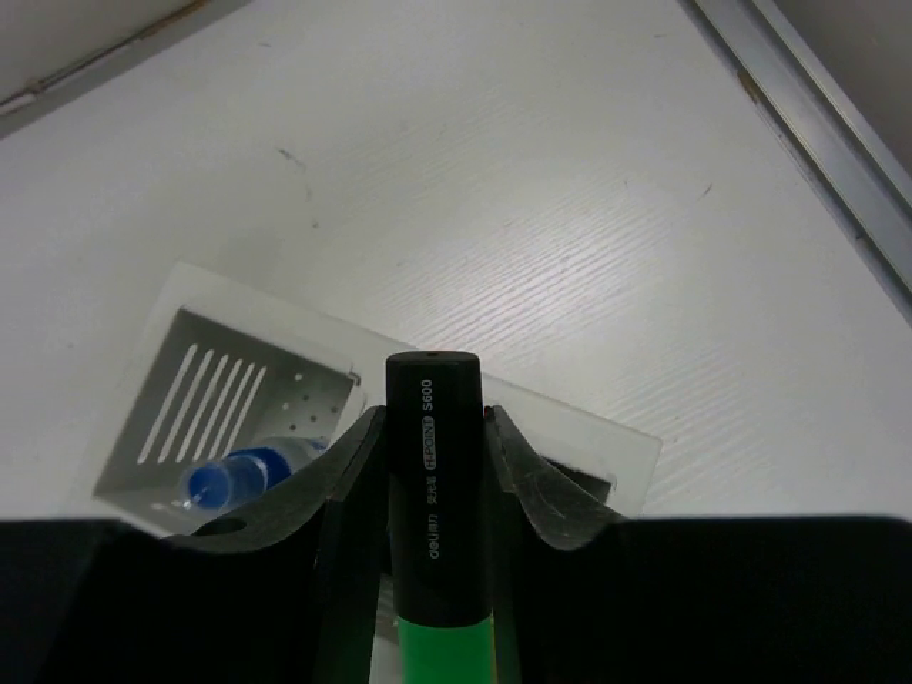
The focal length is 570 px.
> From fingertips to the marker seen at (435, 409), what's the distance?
~1.7 cm.
